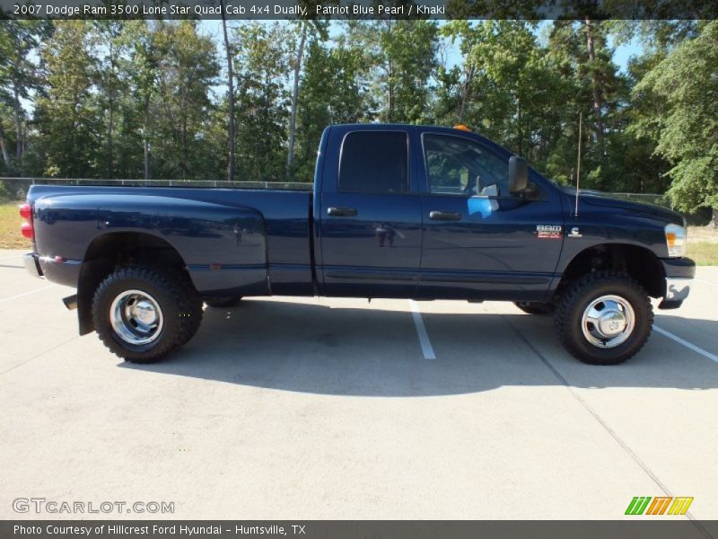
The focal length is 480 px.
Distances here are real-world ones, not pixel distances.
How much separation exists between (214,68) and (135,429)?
1566 inches

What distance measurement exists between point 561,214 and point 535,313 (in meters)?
2.32

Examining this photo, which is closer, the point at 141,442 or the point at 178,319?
the point at 141,442

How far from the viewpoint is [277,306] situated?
6.54 m

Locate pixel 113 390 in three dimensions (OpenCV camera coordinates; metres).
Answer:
(-1.98, 0.98, 3.89)

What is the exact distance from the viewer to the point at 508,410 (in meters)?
3.66

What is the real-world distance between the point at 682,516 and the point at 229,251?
3729 mm

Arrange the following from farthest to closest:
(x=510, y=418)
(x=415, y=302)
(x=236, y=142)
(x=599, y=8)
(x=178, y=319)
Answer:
(x=236, y=142)
(x=599, y=8)
(x=415, y=302)
(x=178, y=319)
(x=510, y=418)

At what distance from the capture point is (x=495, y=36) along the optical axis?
29719 millimetres

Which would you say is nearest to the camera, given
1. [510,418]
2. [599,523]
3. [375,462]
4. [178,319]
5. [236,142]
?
[599,523]

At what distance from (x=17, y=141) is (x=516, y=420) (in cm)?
5898

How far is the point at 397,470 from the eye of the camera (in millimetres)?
2869

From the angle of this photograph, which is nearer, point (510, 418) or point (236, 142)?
point (510, 418)

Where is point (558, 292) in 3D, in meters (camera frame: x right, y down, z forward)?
(2.02, 0.23, 4.88)

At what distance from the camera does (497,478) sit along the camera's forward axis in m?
2.81

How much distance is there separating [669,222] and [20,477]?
17.8 feet

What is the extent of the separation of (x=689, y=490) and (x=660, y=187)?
1273 inches

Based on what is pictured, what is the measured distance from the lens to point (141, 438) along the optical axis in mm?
3172

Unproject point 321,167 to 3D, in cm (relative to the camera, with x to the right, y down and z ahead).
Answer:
(-35, -96, 453)

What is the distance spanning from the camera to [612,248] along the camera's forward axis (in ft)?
15.7

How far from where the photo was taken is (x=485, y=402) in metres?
3.77

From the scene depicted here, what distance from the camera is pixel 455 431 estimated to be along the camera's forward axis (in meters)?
3.33
